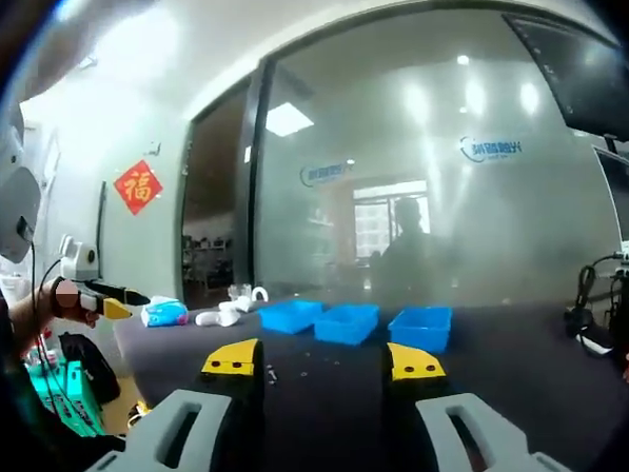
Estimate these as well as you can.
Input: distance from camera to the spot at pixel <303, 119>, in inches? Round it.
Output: About 38 in from the camera.
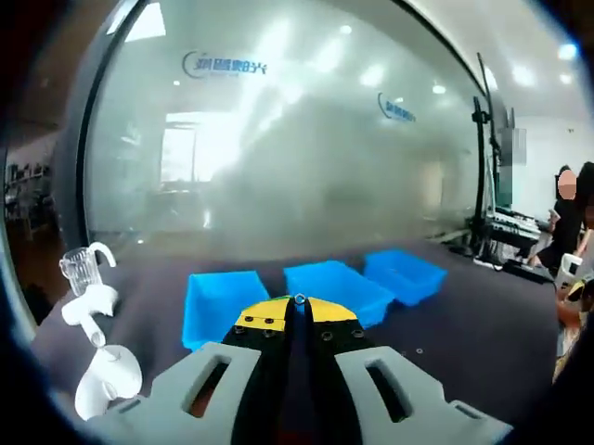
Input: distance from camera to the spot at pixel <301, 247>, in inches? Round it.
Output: About 23 in from the camera.
